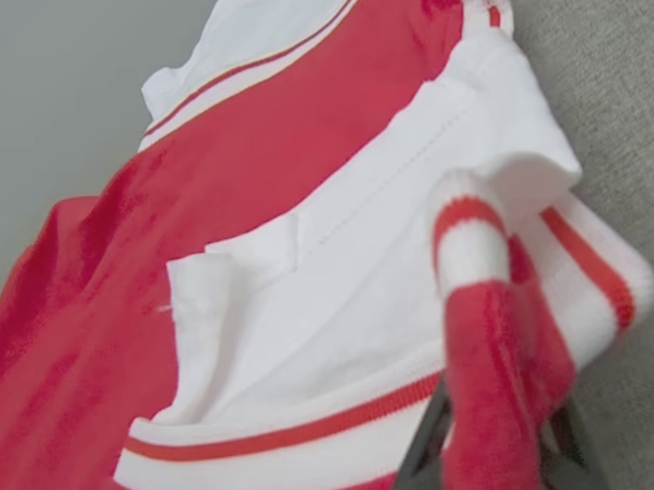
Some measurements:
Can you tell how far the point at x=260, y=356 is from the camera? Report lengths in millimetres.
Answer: Maybe 171 mm.
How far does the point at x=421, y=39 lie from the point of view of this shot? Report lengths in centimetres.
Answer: I'd say 19.5 cm.
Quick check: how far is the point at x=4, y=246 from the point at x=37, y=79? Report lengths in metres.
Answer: Roughly 0.255 m.
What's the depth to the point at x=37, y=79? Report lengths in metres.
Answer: The camera is 0.748 m from the point at x=37, y=79.
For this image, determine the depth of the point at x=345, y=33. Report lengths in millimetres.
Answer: Its depth is about 226 mm.
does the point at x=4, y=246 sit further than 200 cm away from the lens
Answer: No
